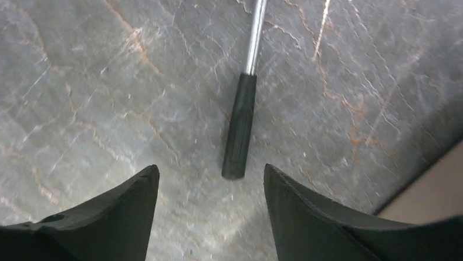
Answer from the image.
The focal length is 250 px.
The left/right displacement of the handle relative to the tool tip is 2 centimetres to the right.
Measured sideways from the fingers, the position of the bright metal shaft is 3 centimetres to the right.
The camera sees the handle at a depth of 18 centimetres.
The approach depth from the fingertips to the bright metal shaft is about 7 centimetres.
